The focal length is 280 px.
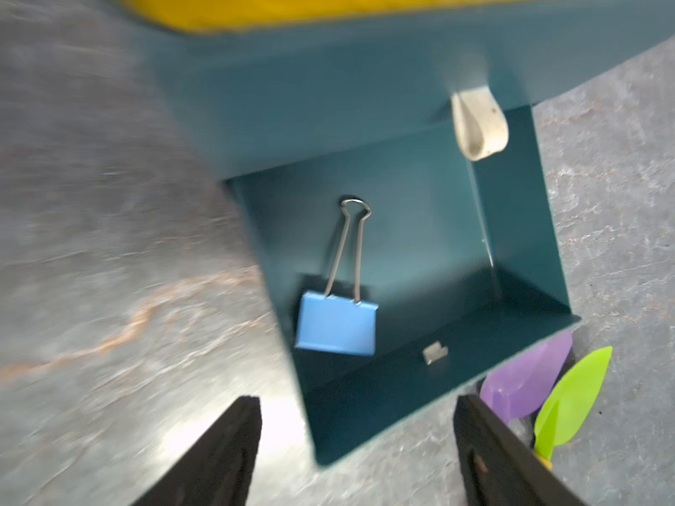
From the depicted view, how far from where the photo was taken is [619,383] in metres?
0.279

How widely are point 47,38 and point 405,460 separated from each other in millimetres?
345

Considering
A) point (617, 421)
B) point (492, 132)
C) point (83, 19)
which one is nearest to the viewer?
point (492, 132)

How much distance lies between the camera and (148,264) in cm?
17.9

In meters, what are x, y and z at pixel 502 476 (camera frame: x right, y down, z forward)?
(0.037, 0.047, 0.062)

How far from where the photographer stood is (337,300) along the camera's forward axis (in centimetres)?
18.8

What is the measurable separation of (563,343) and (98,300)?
33.7 cm

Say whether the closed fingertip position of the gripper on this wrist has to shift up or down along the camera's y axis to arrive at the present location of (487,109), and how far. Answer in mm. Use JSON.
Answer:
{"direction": "up", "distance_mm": 97}

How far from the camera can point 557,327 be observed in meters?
0.177

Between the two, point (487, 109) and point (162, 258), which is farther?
point (162, 258)

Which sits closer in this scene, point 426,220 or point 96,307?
point 96,307

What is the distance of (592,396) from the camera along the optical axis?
257 mm

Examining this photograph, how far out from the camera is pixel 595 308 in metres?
0.270

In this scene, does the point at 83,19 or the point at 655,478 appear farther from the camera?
the point at 655,478

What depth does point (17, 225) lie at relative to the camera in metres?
0.164

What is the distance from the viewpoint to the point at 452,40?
63 millimetres

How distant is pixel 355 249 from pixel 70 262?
17.0cm

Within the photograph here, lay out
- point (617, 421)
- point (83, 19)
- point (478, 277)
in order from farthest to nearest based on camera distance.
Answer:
1. point (617, 421)
2. point (478, 277)
3. point (83, 19)

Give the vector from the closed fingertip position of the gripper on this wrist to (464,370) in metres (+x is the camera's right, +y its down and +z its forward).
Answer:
(0.071, 0.017, 0.072)

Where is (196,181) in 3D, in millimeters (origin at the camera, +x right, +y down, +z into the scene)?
(-88, -43, 184)

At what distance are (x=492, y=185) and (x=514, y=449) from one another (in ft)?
0.646

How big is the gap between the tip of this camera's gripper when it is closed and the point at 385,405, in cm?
7.8

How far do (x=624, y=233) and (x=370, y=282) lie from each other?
0.287m

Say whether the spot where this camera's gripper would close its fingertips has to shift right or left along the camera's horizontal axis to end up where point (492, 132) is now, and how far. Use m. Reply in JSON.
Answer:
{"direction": "right", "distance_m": 0.050}

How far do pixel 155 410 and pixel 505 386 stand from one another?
10.08 inches

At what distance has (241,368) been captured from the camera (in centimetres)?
19.1

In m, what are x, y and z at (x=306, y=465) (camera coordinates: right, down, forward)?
(-0.021, 0.139, 0.202)
